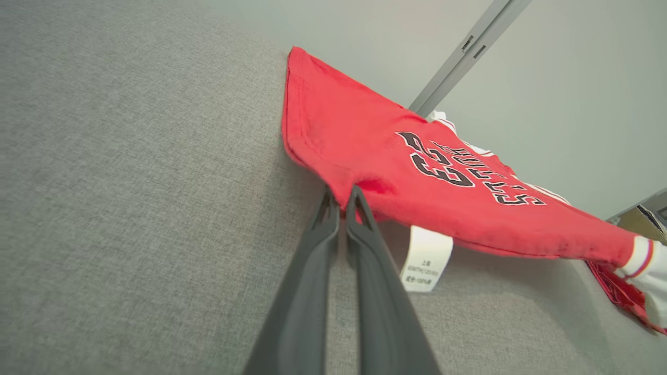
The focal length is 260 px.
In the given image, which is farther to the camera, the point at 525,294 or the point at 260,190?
the point at 525,294

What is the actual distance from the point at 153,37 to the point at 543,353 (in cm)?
43.2

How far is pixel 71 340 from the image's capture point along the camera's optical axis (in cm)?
9.2

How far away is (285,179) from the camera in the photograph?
0.184m

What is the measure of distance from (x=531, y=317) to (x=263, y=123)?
11.42 inches

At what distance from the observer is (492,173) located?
29.8 cm

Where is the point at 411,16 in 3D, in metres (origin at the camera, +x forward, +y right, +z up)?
(0.564, 0.175, 0.369)

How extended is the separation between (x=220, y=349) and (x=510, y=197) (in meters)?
0.290

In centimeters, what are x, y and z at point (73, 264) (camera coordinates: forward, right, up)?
(10.5, -11.4, -3.7)

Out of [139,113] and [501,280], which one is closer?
[139,113]

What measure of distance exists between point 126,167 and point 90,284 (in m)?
0.063

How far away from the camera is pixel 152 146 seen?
15.3cm

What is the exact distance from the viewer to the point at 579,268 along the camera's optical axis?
33.9cm

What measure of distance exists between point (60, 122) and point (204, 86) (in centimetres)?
9.7

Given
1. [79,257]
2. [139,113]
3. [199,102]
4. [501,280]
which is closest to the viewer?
[79,257]

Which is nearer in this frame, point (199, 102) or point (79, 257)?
point (79, 257)

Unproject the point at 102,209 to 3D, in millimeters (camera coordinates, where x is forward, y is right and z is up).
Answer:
(121, -115, -15)

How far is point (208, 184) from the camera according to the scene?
0.155m

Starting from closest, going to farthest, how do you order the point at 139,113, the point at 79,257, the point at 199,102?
1. the point at 79,257
2. the point at 139,113
3. the point at 199,102

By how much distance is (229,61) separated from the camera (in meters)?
0.248

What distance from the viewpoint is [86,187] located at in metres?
0.123

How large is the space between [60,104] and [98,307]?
0.406ft

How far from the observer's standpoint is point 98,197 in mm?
124
